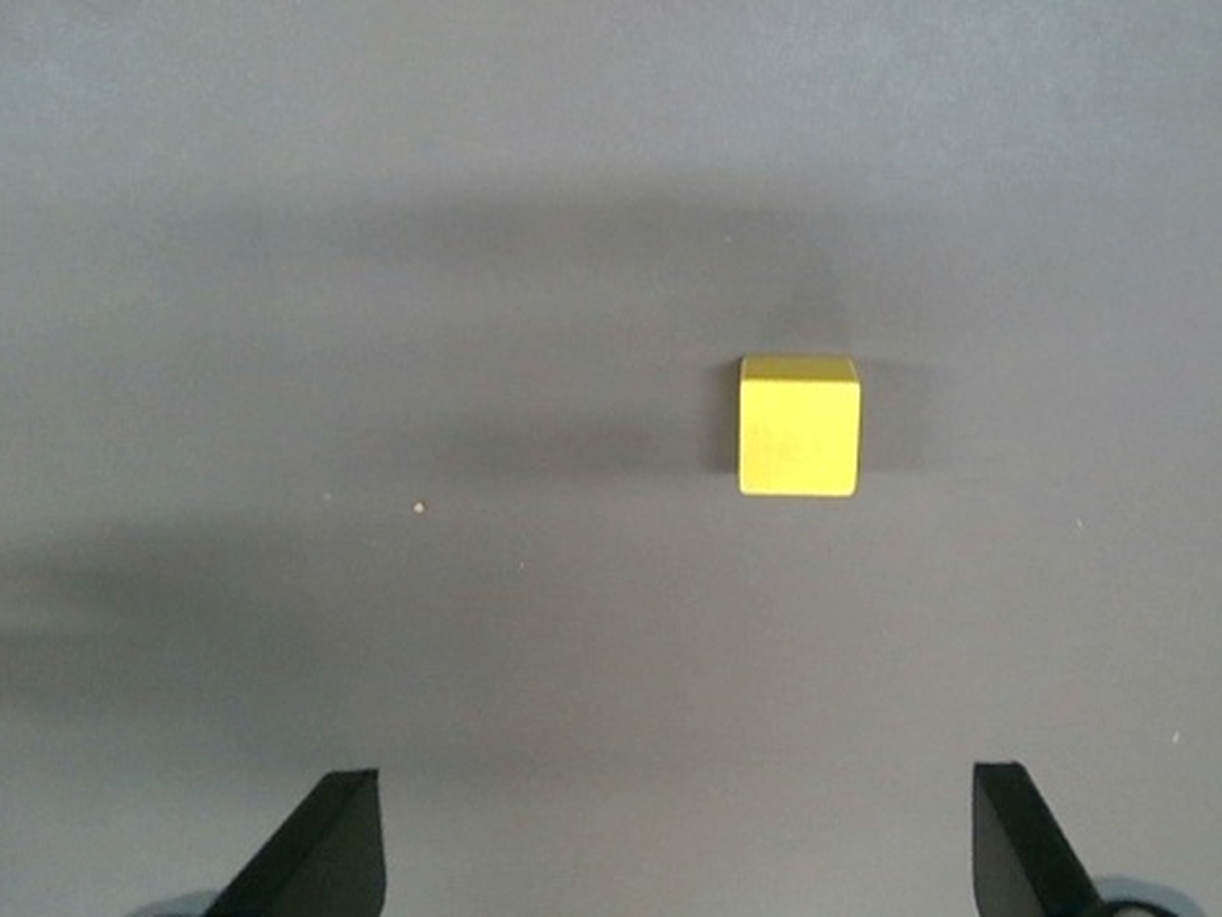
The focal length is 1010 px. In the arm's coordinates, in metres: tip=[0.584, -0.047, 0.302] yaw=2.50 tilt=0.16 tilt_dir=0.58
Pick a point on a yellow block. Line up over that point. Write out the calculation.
Yellow block: pixel (798, 402)
Where the gripper would land: (745, 397)
Error right in the image ≈ 0.022 m
Error up in the image ≈ -0.002 m
Image right, in the arm's axes = (cos(yaw), sin(yaw)) = (cos(2.50), sin(2.50)) = (-0.801, 0.598)
Image up, in the arm's axes = (-sin(yaw), cos(yaw)) = (-0.598, -0.801)
Move = error right * image right + error up * image up = 0.022 * (-0.801, 0.598) + (-0.002) * (-0.598, -0.801) = (-0.016, 0.015) m
Target = tip + move = (0.584, -0.047) + (-0.016, 0.015) = (0.568, -0.032) m
Length of the move = sqrt((-0.016)^2 + 0.015^2) = 0.022 m
Lined up to begin with (within 0.02 m)? 0.022 >= 0.02, so no
